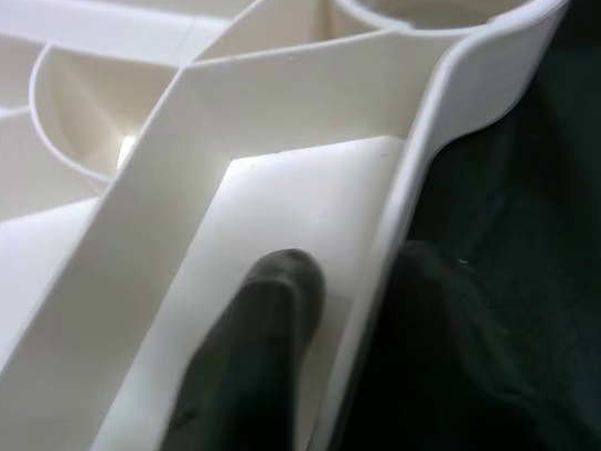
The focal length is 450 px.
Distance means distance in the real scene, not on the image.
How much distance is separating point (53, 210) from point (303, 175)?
92 mm

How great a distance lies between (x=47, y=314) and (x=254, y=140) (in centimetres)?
7.3

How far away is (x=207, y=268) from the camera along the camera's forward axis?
12.9 cm

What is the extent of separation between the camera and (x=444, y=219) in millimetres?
124

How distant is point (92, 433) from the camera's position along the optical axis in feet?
0.377

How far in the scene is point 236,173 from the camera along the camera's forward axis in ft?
0.468

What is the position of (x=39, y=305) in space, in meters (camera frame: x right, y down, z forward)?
(-0.056, 0.017, 0.097)

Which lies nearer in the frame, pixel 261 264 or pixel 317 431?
pixel 317 431

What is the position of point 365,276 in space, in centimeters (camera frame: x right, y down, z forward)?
(1.1, 0.9, 7.8)

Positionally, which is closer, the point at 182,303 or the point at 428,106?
the point at 428,106

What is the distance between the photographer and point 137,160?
0.113 metres

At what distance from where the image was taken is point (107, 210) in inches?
4.18

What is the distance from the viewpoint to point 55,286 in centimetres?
9.8

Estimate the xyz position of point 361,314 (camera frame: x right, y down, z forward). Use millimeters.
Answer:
(11, 16, 78)

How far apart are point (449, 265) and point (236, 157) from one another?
88 millimetres

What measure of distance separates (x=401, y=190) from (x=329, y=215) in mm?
42

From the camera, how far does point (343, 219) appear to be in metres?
0.120

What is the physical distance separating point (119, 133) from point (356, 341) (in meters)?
0.118

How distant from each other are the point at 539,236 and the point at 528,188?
14mm

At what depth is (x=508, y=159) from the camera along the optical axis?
0.390 feet
